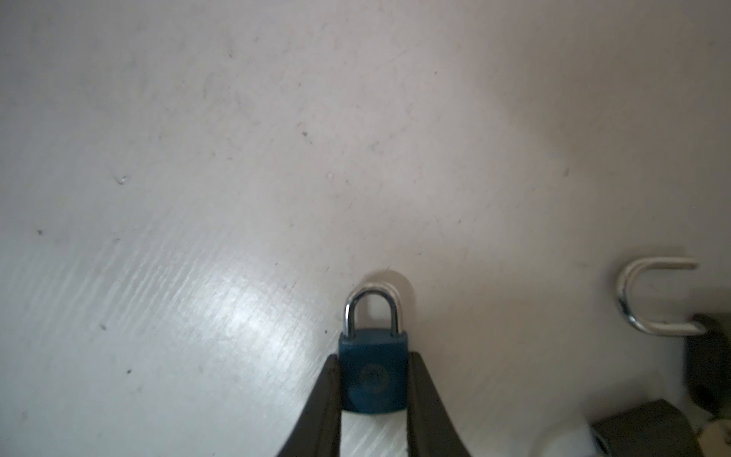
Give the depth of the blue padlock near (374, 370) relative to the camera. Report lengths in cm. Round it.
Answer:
9
